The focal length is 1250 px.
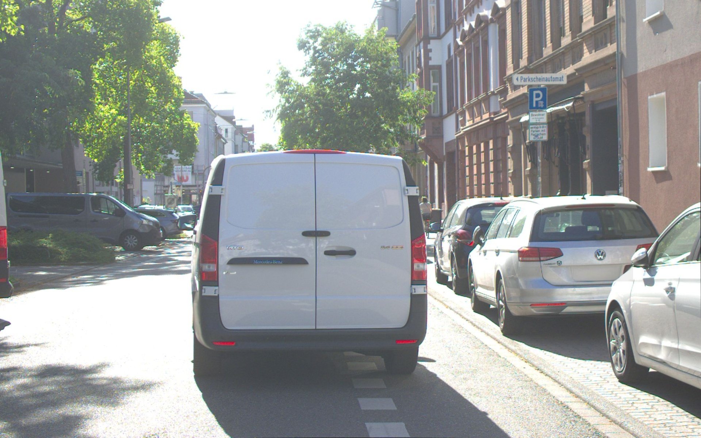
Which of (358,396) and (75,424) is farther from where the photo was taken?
(358,396)

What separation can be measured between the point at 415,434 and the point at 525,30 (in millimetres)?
30896

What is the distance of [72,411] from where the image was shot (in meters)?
8.83

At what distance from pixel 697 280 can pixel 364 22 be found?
38280 millimetres

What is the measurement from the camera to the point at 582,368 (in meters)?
11.1

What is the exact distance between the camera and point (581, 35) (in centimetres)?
3060

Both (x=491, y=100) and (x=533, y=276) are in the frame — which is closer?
(x=533, y=276)

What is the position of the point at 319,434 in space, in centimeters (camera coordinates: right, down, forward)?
(-18, 140, 802)

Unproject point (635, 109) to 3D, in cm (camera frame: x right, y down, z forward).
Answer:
(578, -209, 2514)

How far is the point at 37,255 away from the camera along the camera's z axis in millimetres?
31743

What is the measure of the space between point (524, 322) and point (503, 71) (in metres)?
29.5

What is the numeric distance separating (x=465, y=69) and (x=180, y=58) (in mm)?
11602

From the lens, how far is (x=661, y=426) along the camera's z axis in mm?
8284

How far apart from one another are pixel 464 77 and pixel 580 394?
43.7 meters

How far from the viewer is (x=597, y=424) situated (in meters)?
8.63

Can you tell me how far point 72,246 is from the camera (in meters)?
32.6

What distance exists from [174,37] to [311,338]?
134 ft

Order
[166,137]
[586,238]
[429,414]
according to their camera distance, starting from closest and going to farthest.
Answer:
[429,414] → [586,238] → [166,137]

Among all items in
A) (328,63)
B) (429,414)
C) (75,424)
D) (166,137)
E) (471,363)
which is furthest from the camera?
(166,137)

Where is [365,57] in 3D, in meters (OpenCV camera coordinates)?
(0.62, -5.49, 43.92)

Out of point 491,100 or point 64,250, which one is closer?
point 64,250

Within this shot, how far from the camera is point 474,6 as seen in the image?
164ft

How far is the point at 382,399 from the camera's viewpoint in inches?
376
